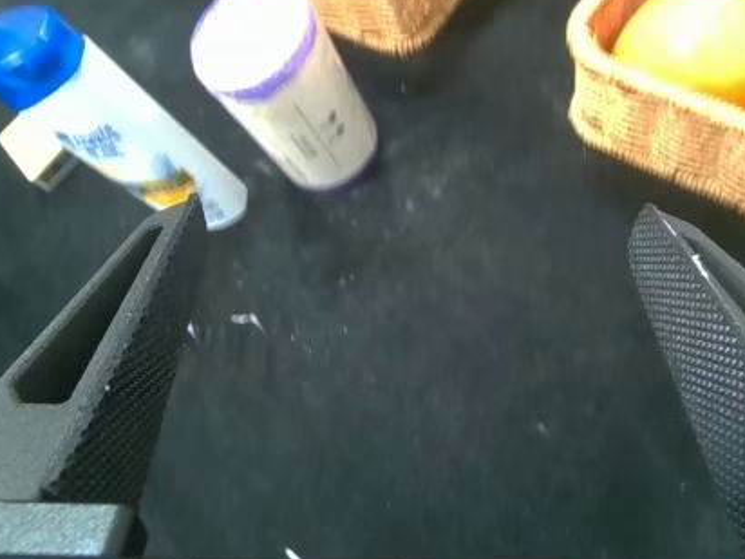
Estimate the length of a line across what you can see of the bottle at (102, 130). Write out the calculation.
Actual size ≈ 4.7 cm
Opposite edges: (78, 157), (141, 89)
Apparent size = √((141 - 78)² + (157 - 89)²) = 93 px
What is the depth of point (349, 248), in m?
0.34
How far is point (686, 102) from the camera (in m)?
0.24
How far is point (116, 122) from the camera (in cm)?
28.1
